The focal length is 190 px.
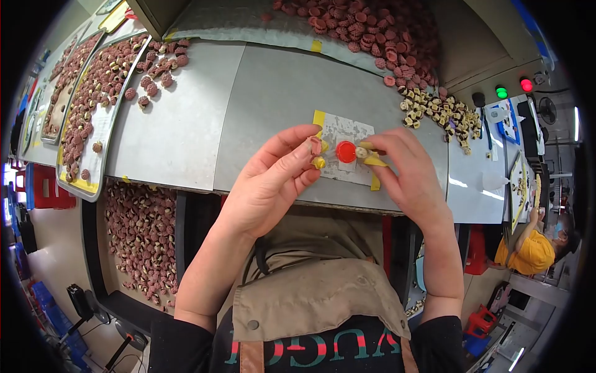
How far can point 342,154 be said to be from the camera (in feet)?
0.81

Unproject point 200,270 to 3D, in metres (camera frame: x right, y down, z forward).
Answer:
(-0.124, 0.102, 0.211)

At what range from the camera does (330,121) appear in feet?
0.82

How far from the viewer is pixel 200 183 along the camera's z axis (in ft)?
0.76

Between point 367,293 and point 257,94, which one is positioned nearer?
point 367,293

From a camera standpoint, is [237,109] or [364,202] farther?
[364,202]

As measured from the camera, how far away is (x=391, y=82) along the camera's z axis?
0.834 ft

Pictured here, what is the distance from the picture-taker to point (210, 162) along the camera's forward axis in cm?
23.3

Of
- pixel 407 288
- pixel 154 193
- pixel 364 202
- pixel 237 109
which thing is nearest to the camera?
pixel 237 109

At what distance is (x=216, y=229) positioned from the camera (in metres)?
0.20

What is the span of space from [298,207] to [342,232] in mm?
109

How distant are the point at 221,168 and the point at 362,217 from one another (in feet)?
1.04

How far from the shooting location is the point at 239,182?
19.5 cm

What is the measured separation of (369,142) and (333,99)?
99 mm

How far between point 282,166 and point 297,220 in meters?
0.22

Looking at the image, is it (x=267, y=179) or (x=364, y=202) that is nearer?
(x=267, y=179)

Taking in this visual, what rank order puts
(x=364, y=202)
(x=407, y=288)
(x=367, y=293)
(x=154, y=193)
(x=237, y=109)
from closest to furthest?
(x=367, y=293) → (x=237, y=109) → (x=364, y=202) → (x=154, y=193) → (x=407, y=288)

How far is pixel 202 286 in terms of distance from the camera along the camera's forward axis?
0.21m

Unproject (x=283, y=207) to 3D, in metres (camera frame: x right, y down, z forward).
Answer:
(-0.015, 0.018, 0.225)

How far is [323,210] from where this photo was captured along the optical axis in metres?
0.39

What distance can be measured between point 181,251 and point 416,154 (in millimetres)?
397

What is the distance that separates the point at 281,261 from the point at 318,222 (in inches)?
4.29

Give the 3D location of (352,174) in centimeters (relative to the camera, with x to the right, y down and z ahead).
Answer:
(7.8, -2.4, 25.5)
